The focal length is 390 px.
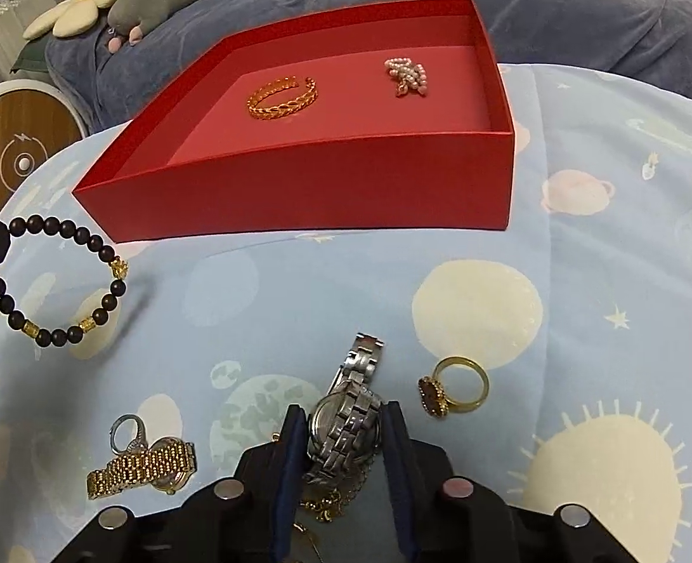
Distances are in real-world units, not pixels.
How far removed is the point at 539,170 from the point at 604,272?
68 mm

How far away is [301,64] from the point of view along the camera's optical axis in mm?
335

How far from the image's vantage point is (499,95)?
0.492 ft

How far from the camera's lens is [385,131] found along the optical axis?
227mm

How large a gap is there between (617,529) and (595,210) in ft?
0.45

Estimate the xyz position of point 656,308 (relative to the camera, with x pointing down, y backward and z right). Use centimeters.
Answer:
(0.8, -12.0, 12.4)

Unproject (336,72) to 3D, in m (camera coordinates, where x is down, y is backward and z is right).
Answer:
(-0.180, -0.302, -0.008)

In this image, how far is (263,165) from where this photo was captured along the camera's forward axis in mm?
158

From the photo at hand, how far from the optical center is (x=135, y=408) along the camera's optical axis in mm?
149

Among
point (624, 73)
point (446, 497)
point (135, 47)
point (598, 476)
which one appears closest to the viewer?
point (446, 497)

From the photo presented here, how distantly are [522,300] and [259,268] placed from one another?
11.7 cm

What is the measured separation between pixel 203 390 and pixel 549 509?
13.5cm

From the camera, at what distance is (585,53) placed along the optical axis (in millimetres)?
511

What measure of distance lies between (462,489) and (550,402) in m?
0.06

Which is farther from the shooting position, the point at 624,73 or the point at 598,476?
the point at 624,73

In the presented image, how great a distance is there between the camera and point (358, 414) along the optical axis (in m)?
0.12

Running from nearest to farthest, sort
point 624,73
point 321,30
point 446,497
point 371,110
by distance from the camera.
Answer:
1. point 446,497
2. point 371,110
3. point 321,30
4. point 624,73

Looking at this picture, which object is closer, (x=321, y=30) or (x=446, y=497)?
(x=446, y=497)

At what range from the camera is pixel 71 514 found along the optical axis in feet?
0.40

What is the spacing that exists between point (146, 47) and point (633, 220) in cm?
108.8

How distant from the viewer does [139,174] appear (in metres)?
0.17

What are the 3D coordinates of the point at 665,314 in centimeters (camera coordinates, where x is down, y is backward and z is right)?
(1.0, -11.7, 12.7)

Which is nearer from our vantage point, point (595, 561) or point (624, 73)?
point (595, 561)
